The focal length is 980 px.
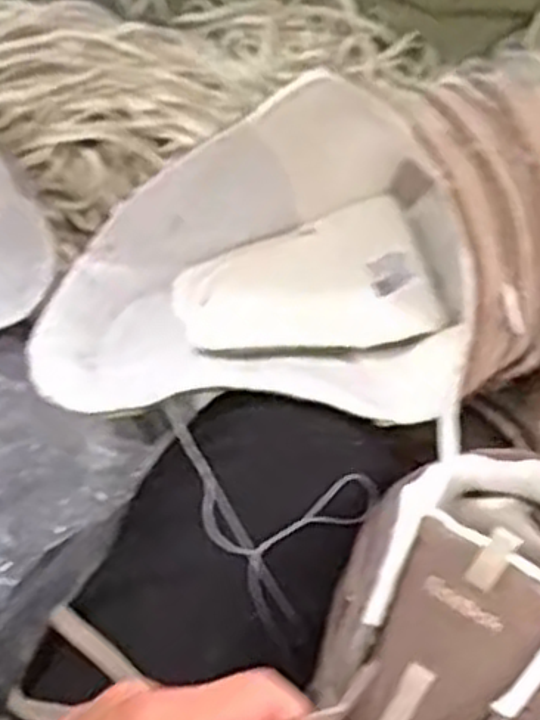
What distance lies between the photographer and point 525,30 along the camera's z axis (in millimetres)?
1026

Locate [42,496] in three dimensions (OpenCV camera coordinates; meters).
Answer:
(-0.164, 0.102, 0.741)

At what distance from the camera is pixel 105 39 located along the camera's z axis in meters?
0.920

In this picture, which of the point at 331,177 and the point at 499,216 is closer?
the point at 499,216

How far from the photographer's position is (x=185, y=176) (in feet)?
1.666

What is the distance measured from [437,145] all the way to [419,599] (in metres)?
0.199

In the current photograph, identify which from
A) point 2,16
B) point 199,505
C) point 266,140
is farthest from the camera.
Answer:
point 2,16

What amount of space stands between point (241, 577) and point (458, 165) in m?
0.204

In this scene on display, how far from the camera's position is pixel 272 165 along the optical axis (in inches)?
20.02

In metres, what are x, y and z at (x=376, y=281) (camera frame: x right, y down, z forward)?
(0.057, -0.040, 0.523)

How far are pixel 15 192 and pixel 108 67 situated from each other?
176 mm

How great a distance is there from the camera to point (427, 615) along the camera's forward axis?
369mm

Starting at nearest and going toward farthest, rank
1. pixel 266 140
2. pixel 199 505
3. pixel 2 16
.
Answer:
pixel 199 505, pixel 266 140, pixel 2 16

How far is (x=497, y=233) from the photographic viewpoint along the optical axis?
45.0 centimetres

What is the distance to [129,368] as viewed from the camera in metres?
0.519

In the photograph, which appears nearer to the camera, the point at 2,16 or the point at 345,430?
the point at 345,430

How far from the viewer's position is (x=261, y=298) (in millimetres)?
526

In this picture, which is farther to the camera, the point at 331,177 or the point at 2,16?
the point at 2,16

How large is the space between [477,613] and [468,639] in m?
0.011

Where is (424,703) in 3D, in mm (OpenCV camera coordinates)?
(58, 131, 360)

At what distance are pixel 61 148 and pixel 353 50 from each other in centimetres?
29.4

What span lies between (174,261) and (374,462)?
0.160m

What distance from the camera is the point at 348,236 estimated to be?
0.531 meters
